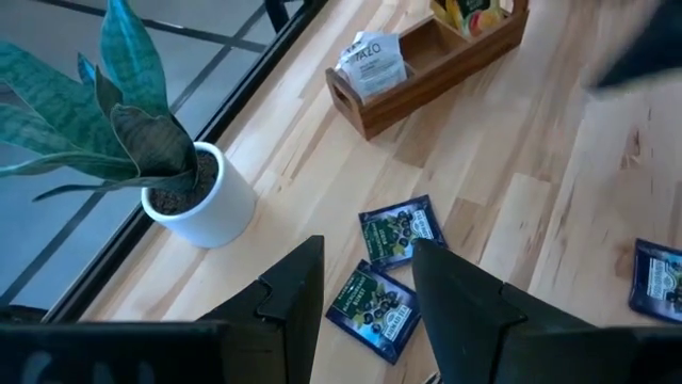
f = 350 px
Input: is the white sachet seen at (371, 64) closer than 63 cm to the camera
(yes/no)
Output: Yes.
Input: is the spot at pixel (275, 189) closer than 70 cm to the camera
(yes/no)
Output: Yes.
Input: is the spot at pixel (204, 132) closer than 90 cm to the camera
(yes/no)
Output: Yes.
